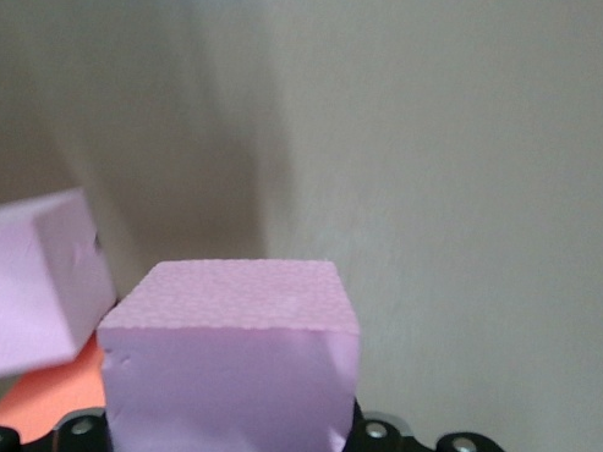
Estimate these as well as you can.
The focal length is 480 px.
depth from camera for the pink block near <233, 393>
[inches] No need to be exact.
~4 in
Estimate the camera's range to pixel <104, 321>. [inches] No need to be exact.
~4 in
Camera distance of pixel <434, 77>, in inches? No need to be exact.
~9 in
From where this photo was taken, how far away is pixel <340, 290>, in inches? No need to be exact.
~6 in
